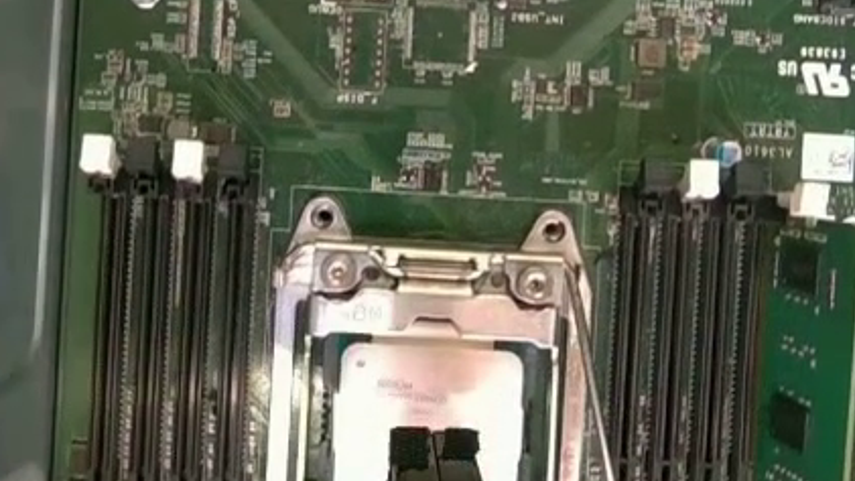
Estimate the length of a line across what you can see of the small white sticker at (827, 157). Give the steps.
Actual size ~ 1.3 cm
Edges: (803, 157), (853, 157)
Size in the image = 853 - 803 = 50 px
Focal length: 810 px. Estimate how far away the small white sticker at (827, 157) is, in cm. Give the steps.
Depth = focal length * actual size / size in the image = 810 * 1.3 / 50 = 21.1 cm
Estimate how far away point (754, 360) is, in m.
0.189
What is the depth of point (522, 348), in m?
0.190
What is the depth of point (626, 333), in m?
0.192
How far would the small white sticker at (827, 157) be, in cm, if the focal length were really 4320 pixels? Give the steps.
Depth = focal length * actual size / size in the image = 4320 * 1.3 / 50 = 112.3 cm
